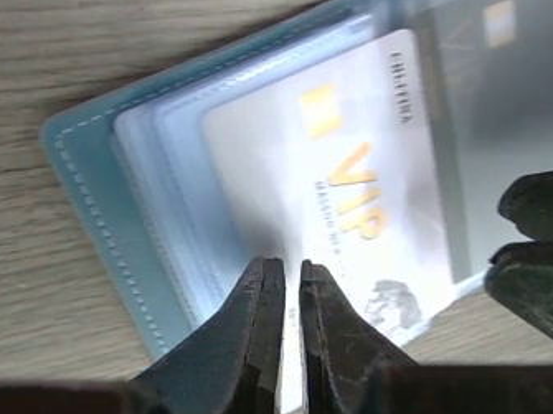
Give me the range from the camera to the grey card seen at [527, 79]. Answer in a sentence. Its depth is about 174 mm.
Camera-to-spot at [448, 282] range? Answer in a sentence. I'd estimate 186 mm.
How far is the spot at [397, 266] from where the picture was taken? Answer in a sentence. Its depth is about 173 mm.
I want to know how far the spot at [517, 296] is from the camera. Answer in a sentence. It's about 139 mm away.
